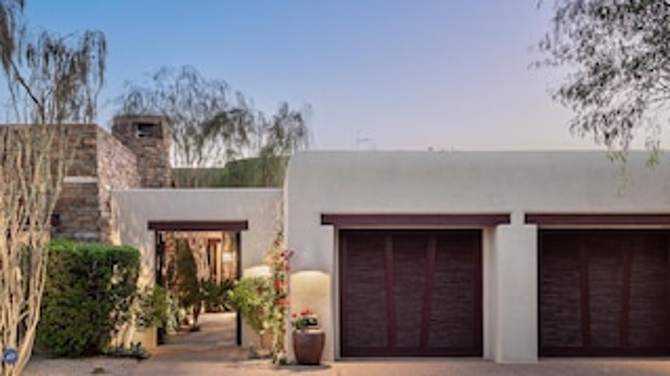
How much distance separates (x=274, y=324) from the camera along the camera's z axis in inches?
479

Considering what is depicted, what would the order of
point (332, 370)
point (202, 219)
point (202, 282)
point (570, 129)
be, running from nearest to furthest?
1. point (570, 129)
2. point (332, 370)
3. point (202, 219)
4. point (202, 282)

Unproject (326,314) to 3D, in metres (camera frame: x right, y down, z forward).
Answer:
(-0.15, 1.96, 12.06)

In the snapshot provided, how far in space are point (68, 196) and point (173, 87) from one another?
9.46m

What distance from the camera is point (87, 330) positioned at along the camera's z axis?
11661 mm

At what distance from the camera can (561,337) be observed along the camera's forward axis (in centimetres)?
1297

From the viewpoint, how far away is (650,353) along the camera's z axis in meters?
13.1

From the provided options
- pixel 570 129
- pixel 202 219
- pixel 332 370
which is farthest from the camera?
pixel 202 219

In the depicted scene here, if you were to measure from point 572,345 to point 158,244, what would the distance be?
757cm

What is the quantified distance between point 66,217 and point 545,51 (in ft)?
26.9

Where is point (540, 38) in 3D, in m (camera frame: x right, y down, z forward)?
(2.28, -1.67, 9.09)

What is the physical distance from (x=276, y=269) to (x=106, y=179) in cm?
362

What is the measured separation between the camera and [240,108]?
2169 cm

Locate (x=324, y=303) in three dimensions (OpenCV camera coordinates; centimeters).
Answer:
(-18, 180, 1204)

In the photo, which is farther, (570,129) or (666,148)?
(666,148)

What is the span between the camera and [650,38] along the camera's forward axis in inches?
341

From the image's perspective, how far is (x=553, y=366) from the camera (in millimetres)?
11913

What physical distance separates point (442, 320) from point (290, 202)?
316 cm

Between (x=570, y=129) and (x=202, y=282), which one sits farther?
(x=202, y=282)

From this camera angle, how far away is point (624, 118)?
30.4 ft

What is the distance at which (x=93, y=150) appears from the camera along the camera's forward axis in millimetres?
12988

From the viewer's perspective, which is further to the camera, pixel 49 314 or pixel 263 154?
pixel 263 154

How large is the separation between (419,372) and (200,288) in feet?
25.7
